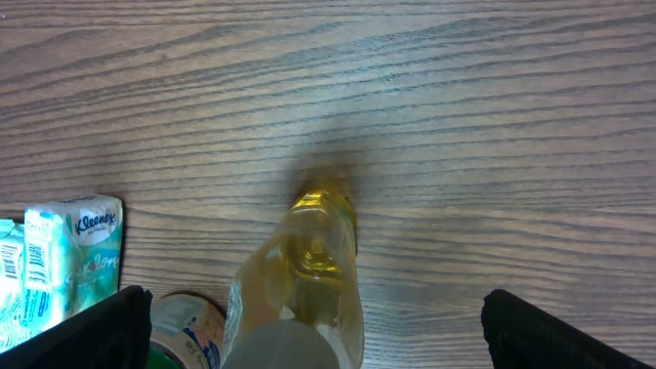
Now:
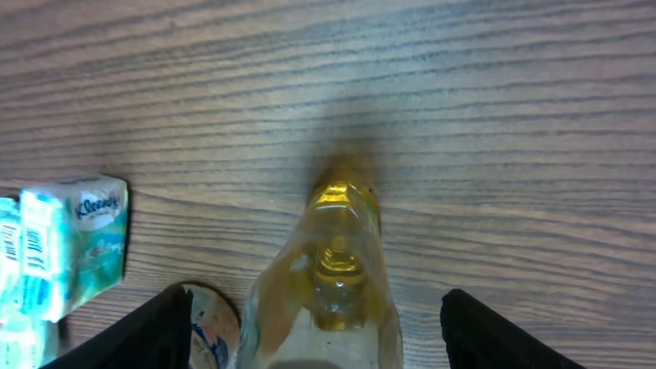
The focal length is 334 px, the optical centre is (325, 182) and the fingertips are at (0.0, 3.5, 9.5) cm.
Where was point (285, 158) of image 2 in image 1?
[268, 172]
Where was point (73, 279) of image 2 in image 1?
[72, 291]
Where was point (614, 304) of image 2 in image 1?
[571, 293]
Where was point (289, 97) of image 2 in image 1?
[270, 117]
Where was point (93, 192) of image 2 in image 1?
[91, 209]
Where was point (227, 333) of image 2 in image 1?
[218, 338]
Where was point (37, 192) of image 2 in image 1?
[40, 210]
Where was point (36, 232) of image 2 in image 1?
[38, 247]
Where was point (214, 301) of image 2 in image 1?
[206, 309]
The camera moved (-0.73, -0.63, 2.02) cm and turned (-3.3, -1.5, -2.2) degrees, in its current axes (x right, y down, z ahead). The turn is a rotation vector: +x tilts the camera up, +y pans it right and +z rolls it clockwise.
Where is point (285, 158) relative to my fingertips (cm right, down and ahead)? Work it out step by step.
Match in image 1: (268, 172)
Lens distortion: small
With the camera's turn undone = (268, 172) rotated by (3.3, 1.5, 2.2) degrees = (278, 151)
Shift in x = 278 − 285 = -7 px, too small to triangulate
Depth ≈ 20.4 cm
Right of the camera = (x − centre x) × depth / focal length = (285 − 325) × 20.4 / 334 = -2.4 cm
Down from the camera = (y − centre y) × depth / focal length = (158 − 182) × 20.4 / 334 = -1.5 cm
Offset = (right, down, depth) − fingertips = (-2.4, -1.5, 20.4) − (0.0, 3.5, 9.5) = (-2.4, -5.0, 10.9) cm
Would the fingertips close on that exact spot? no
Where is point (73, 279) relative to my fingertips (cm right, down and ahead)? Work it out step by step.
Match in image 1: (72, 291)
Lens distortion: small
With the camera's turn undone = (72, 291) rotated by (3.3, 1.5, 2.2) degrees = (86, 259)
Shift in y = 259 − 279 = -20 px
Pixels from centre = 259 − 182 = 77 px
Depth = (focal length × move down − pixels from centre × move ahead) / shift = (334 × (-0.63) − 77 × 2.02) / (-20) = (-210.42 − 155.54) / (-20) = -365.96 / (-20) = 18.3 cm
Right of the camera ≈ -14.0 cm
Down from the camera ≈ 5.4 cm
Offset = (right, down, depth) − fingertips = (-14.0, 5.4, 18.3) − (0.0, 3.5, 9.5) = (-14.0, 1.9, 8.8) cm
Would the fingertips close on that exact spot? no
